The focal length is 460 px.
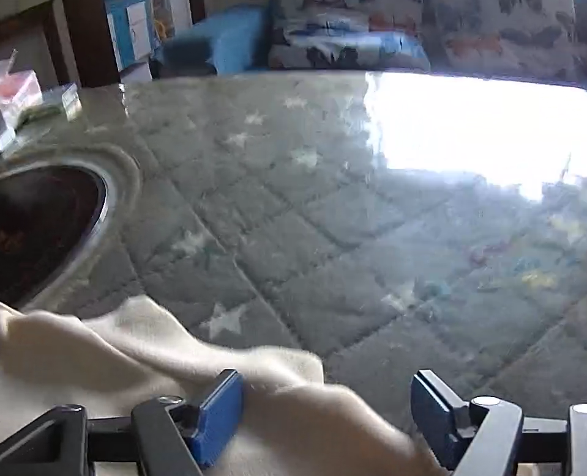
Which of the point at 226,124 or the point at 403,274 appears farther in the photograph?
the point at 226,124

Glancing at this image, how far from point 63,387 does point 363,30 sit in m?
1.72

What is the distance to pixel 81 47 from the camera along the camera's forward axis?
2.31m

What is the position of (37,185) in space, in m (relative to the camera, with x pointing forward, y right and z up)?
(0.364, -0.234, 0.051)

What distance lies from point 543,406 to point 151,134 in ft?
1.27

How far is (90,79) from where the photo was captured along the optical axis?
2.46 metres

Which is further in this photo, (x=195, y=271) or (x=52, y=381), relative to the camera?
(x=195, y=271)

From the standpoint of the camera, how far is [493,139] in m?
0.35

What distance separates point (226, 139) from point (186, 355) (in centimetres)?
24.7

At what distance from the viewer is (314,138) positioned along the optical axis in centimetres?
36.5

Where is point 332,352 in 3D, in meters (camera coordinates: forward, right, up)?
(0.194, 0.017, -0.050)

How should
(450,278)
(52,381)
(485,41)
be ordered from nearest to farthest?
(52,381) < (450,278) < (485,41)

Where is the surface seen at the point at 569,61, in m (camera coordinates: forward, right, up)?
(1.460, 1.075, 0.731)

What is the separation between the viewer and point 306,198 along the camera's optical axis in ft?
0.96

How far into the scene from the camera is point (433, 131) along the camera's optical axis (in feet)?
1.20

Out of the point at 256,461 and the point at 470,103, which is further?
the point at 470,103

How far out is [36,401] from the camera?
15.2 cm

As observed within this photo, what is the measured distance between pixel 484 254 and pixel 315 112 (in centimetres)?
23.2

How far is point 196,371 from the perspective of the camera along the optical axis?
0.15m

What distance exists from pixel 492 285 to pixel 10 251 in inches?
12.68

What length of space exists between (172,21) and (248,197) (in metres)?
4.63

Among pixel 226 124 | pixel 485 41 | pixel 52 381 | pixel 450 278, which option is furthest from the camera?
pixel 485 41

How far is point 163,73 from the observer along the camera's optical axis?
1.32 m
